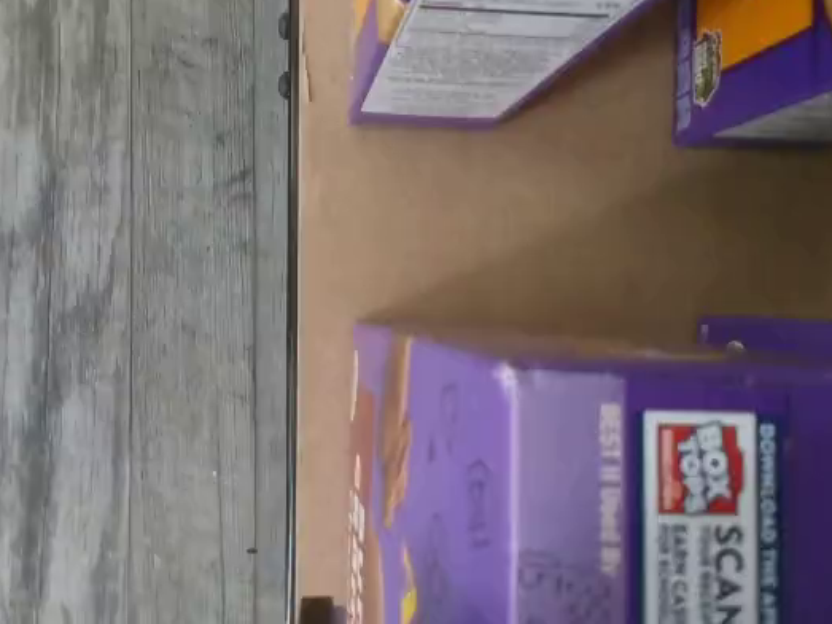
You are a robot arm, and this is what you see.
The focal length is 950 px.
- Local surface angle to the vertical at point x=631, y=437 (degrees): 88°
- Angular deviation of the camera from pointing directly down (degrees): 7°
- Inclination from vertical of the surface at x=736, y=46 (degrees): 1°
